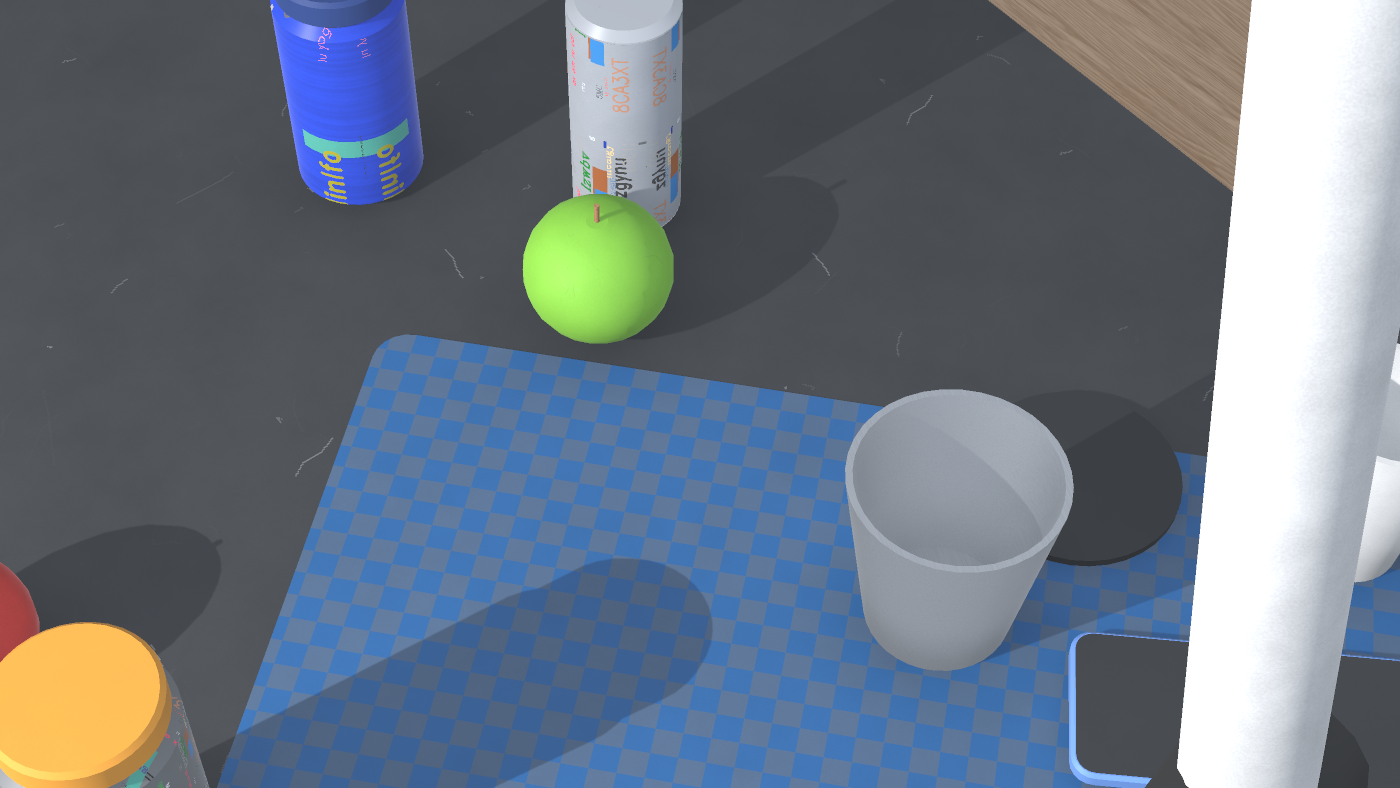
- distance the can seen at column 626, row 100 to point column 386, row 162: 5 inches
- distance point column 245, row 374 to the cup seen at column 955, row 512: 13 inches
- distance point column 1222, row 159 to point column 1138, row 468: 56 inches
- distance point column 426, row 436 to point column 191, row 702: 6 inches
- point column 191, row 702 z distance from camera: 37 inches
- the can seen at column 626, row 100 distance from lens: 41 inches
- depth reading for the cup seen at column 955, row 512: 38 inches
- distance camera to point column 426, row 436: 41 inches
